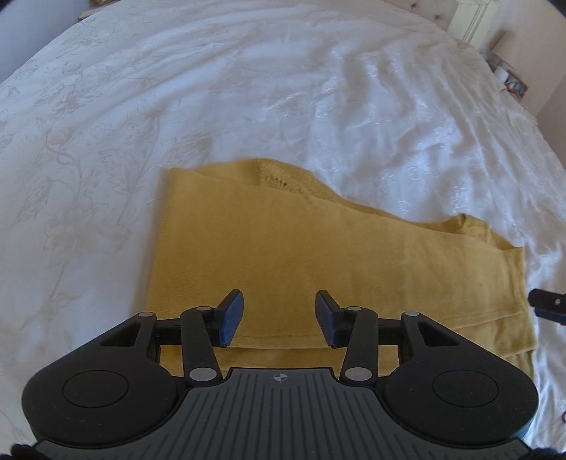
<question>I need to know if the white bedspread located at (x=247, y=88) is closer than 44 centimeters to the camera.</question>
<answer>Yep.</answer>
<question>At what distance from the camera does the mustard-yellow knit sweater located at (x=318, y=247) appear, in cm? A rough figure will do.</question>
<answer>The range from the camera to the mustard-yellow knit sweater located at (x=318, y=247) is 20 centimeters.</answer>
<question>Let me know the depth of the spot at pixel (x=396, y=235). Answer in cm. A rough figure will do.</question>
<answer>Measured from the camera, the spot at pixel (x=396, y=235) is 22 centimeters away.</answer>
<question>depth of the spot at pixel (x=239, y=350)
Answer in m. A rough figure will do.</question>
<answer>Seen from the camera, the spot at pixel (x=239, y=350) lies at a depth of 0.16 meters.</answer>
